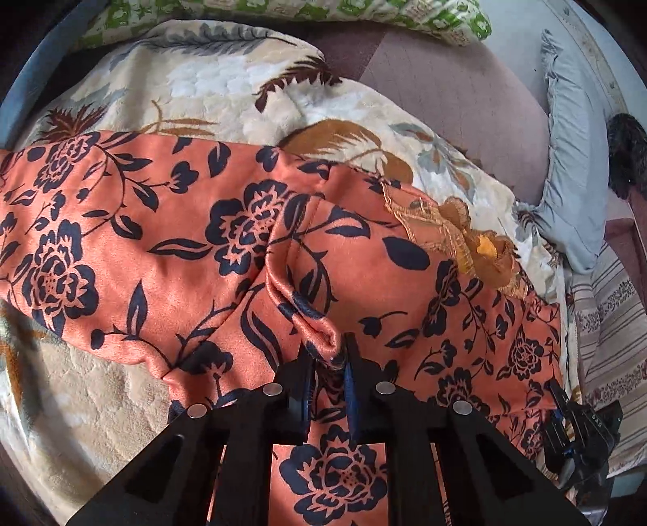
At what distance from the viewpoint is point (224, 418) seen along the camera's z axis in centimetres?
6.6

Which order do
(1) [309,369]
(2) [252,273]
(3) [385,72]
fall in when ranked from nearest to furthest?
(1) [309,369]
(2) [252,273]
(3) [385,72]

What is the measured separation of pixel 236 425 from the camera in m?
0.060

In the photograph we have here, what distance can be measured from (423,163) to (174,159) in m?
0.276

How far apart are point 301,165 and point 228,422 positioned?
0.163 metres

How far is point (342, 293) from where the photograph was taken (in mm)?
137

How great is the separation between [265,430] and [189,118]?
9.37 inches

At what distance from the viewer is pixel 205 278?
12.6 centimetres

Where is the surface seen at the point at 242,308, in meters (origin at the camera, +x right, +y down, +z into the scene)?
(-0.043, 0.016, 0.127)

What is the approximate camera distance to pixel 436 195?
268 millimetres

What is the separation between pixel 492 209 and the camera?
0.323 meters

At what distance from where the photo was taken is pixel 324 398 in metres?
0.117

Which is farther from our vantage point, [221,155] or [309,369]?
[221,155]

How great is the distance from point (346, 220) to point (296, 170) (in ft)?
0.184

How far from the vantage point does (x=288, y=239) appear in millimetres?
138

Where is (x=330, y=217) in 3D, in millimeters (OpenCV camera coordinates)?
(3, -35, 146)

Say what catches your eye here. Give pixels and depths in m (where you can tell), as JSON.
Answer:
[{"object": "striped cloth", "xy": [607, 323]}, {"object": "grey-blue pillow", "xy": [566, 170]}, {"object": "mauve sheet", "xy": [445, 89], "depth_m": 0.273}, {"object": "cream plush blanket", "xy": [227, 96], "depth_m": 0.190}, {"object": "green-and-white patterned pillow", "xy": [307, 12]}]

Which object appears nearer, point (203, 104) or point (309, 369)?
point (309, 369)
